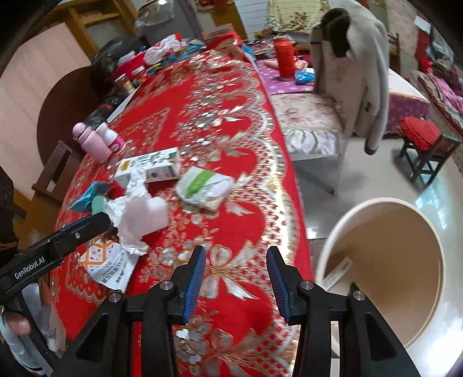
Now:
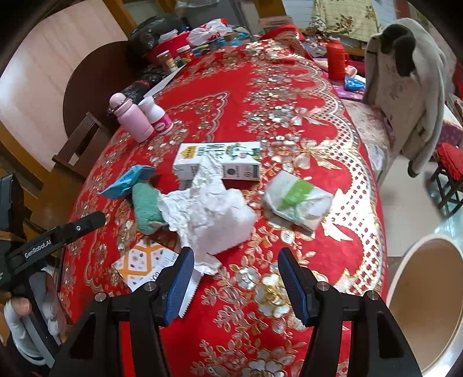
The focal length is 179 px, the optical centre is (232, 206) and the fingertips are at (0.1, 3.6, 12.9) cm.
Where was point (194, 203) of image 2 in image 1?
[128, 204]
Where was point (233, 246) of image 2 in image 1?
[154, 231]
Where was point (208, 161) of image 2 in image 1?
[136, 170]
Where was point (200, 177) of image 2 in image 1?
[131, 183]
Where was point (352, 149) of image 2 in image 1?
[262, 135]
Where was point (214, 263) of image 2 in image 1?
[143, 247]
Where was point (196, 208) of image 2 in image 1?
[128, 208]
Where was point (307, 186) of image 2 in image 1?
[208, 175]
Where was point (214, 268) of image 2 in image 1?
[142, 249]
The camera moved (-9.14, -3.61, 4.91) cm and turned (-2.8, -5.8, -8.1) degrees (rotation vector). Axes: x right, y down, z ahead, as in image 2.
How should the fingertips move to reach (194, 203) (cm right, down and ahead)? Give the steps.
In image 1: (128, 204)
Lens distortion: too large to triangulate
Estimated depth ≈ 20.5 cm
Right of the camera = (x − centre x) × depth ÷ focal length = (194 − 232) × 20.5 ÷ 179 = -4.4 cm
Down from the camera = (y − centre y) × depth ÷ focal length = (203 − 206) × 20.5 ÷ 179 = -0.3 cm
From the fingertips = (right, down, depth) − fingertips = (-4.4, -0.3, 20.5) − (0.1, 3.6, 12.9) = (-4.5, -3.9, 7.6) cm
If I closed now, would that point be between the fingertips? no
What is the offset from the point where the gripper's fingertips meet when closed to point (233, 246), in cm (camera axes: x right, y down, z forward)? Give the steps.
In image 1: (154, 231)
Lens distortion: too large to triangulate
Estimated depth ≈ 19.9 cm
Right of the camera = (x − centre x) × depth ÷ focal length = (233 − 232) × 19.9 ÷ 179 = 0.1 cm
Down from the camera = (y − centre y) × depth ÷ focal length = (246 − 206) × 19.9 ÷ 179 = 4.4 cm
From the fingertips = (right, down, depth) − fingertips = (0.1, 4.4, 19.9) − (0.1, 3.6, 12.9) = (0.0, 0.8, 7.0) cm
If I closed now, would that point be between the fingertips? no
